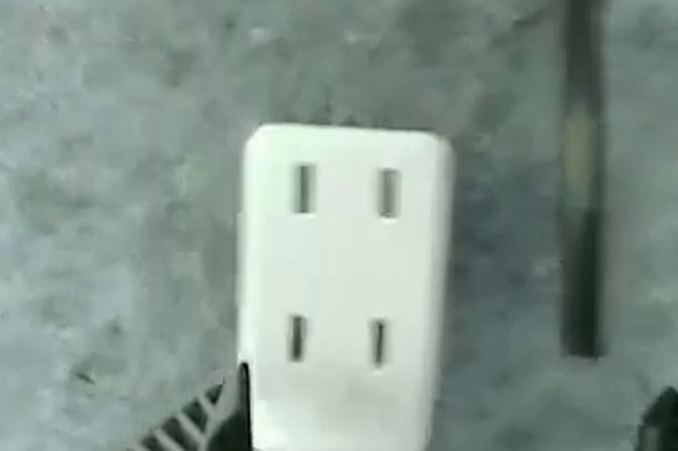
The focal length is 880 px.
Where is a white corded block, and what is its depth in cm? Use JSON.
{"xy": [344, 223], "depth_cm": 11.9}
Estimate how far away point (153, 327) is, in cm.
13.5
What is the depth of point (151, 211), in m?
0.133
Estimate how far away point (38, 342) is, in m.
0.136
